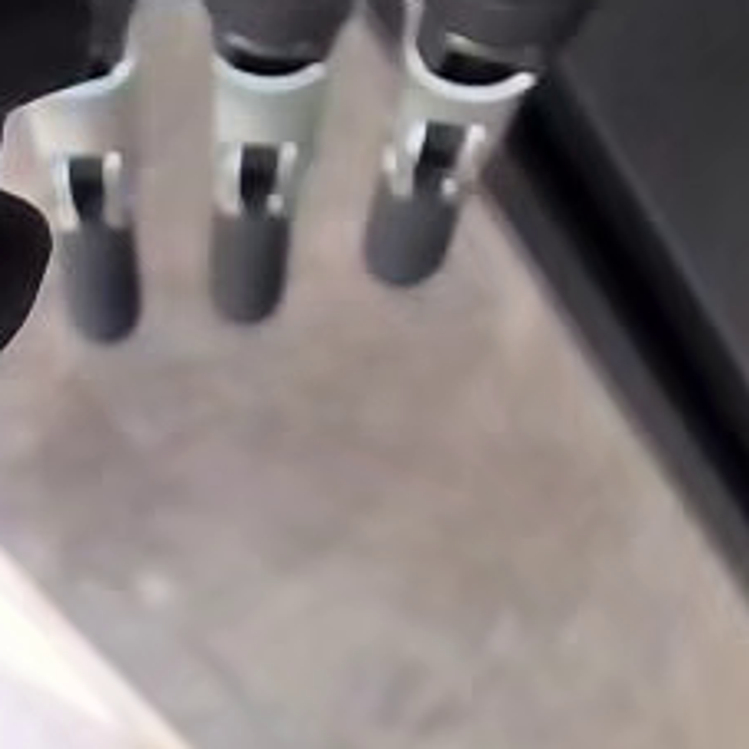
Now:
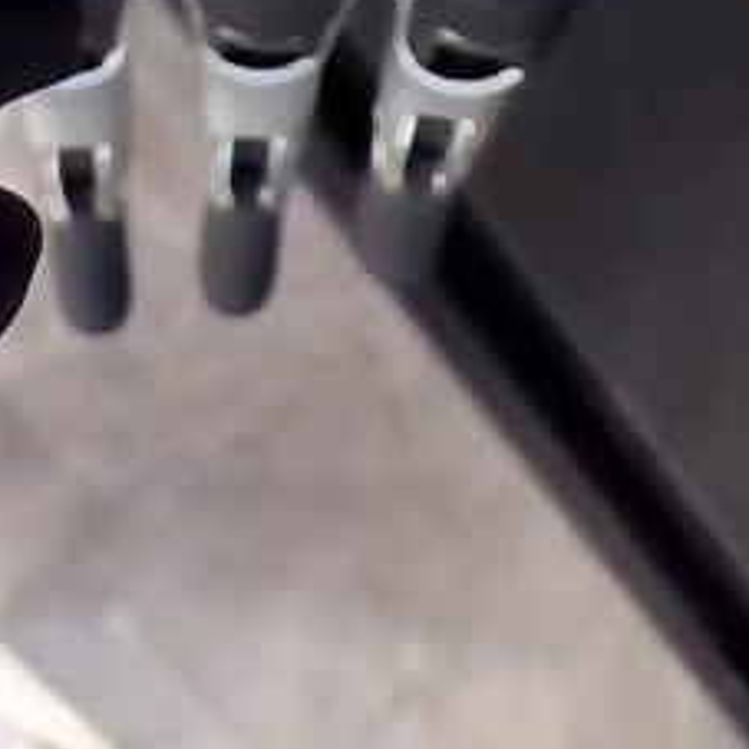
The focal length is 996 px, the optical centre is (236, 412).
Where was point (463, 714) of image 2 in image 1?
[550, 706]
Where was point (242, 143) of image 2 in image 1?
on the gripper
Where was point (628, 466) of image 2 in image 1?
[740, 443]
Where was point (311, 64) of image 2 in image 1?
on the gripper
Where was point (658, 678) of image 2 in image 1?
out of view
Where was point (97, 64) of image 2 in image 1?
on the gripper
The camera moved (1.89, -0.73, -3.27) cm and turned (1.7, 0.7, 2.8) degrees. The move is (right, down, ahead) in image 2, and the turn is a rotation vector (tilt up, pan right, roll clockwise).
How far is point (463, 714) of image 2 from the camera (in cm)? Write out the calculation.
In image 1: (550, 706)
Lens distortion: small
Without the rotation = (550, 706) rotated by (-1.7, -0.7, -2.8) degrees = (554, 722)
Disparity in x = 554 - 463 = 91 px
Pixels from centre = 554 - 236 = 318 px
Depth = (focal length * move right - pixels from centre * move ahead) / disparity = (996 * 1.89 - 318 * (-3.27)) / 91 = (1882.44 - (-1039.86)) / 91 = 2922.3 / 91 = 32.1 cm
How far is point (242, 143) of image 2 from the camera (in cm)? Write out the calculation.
In image 1: it moves with the camera, so can't triangulate
Depth by eye ≈ 15.8 cm
